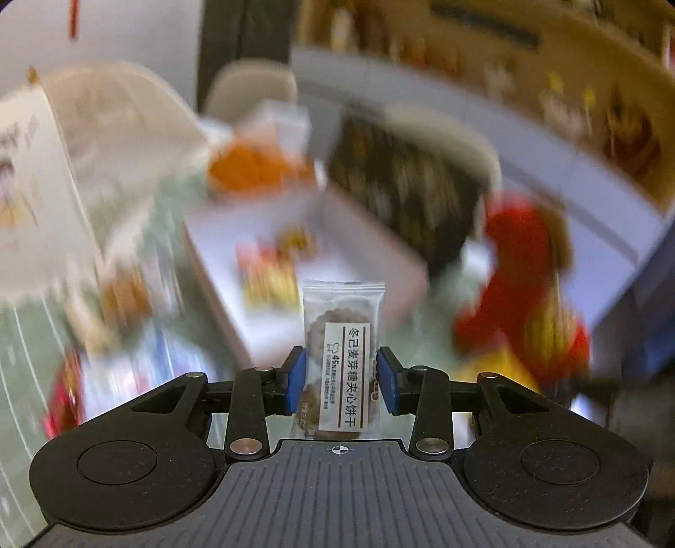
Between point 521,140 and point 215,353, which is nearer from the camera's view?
point 215,353

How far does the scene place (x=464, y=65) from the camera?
0.996 metres

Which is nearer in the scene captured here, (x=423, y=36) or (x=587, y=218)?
(x=587, y=218)

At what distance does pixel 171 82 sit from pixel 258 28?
0.695m

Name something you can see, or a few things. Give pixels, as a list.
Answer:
- clear biscuit packet (343, 358)

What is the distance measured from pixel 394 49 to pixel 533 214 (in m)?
1.279

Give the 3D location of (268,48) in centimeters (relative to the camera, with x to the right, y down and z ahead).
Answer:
(-34.9, -115.2, 124.4)

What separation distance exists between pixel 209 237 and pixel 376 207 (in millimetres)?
220

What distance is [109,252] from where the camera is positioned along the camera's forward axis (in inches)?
12.63

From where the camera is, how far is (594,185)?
75.8 centimetres

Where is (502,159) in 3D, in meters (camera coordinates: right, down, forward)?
(0.568, -0.416, 0.934)

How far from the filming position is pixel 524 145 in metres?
0.861

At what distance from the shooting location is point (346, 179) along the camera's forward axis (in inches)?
17.31

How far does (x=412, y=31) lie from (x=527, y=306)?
1343 mm

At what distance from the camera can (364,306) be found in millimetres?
158

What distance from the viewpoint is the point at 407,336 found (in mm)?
341

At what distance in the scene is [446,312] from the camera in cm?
37.8

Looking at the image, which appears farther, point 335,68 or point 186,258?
point 335,68
